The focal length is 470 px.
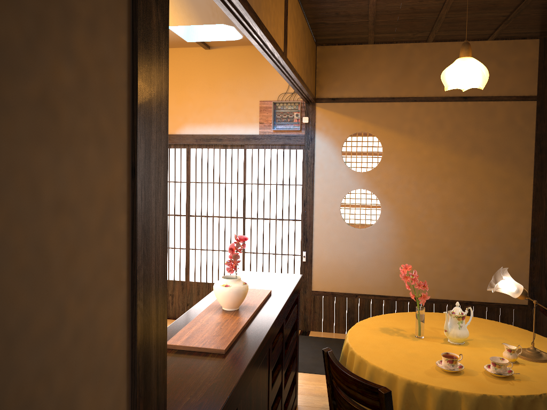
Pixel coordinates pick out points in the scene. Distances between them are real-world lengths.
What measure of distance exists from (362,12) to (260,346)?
2.93 metres

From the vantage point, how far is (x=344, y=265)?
197 inches

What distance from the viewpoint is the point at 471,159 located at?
4.72 meters

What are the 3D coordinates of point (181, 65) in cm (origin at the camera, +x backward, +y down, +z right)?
(-525, -140, -102)

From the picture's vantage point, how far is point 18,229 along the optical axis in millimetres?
769

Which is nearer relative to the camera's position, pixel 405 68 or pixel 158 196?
pixel 158 196

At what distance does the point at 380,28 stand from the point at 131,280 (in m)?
3.86

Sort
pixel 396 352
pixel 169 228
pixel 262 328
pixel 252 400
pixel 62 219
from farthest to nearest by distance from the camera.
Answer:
pixel 169 228
pixel 396 352
pixel 262 328
pixel 252 400
pixel 62 219

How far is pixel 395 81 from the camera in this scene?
190 inches

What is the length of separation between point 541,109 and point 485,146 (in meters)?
0.60

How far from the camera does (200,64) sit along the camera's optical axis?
5.21 meters

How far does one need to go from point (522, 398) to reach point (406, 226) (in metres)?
2.71

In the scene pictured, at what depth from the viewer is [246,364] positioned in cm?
186

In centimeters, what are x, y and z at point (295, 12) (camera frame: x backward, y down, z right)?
(-353, -133, 17)

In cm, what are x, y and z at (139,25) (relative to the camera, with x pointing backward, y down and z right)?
(-113, -39, -32)

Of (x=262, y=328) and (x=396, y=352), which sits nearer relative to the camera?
(x=262, y=328)

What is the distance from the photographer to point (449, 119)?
4.74m

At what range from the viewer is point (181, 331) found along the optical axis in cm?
218

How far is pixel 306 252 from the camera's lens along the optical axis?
5.07m

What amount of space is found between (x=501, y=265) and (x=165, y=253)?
14.1 ft

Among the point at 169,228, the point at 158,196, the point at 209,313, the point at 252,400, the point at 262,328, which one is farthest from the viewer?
the point at 169,228

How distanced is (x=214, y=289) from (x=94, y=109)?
167 centimetres

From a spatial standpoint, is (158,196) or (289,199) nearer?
(158,196)
